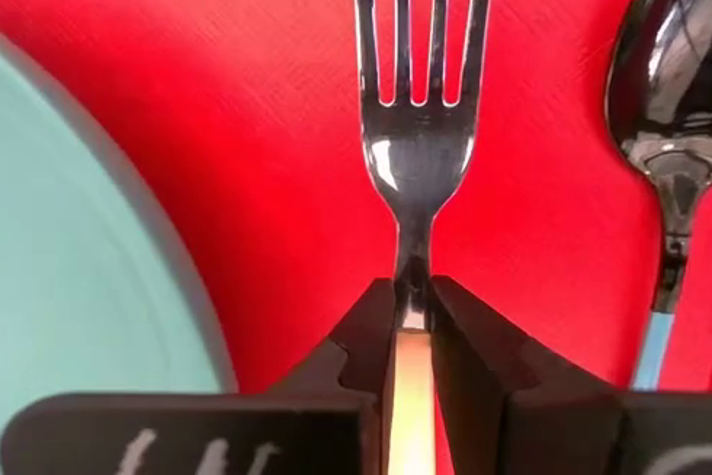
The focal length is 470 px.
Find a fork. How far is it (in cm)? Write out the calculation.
Position in the image: (417, 134)
Edges: (362, 140), (472, 140)
Size in the image = 472 − 362 = 110 px
Actual size ≈ 2.4 cm
Depth = focal length × actual size ÷ size in the image = 470 × 2.4 ÷ 110 = 10.3 cm
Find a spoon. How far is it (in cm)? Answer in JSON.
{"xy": [711, 53], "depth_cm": 9.4}
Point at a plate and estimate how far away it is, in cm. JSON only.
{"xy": [53, 305], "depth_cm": 14.8}
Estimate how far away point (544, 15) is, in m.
0.101
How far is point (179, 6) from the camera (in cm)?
11.8
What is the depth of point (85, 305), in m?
0.145
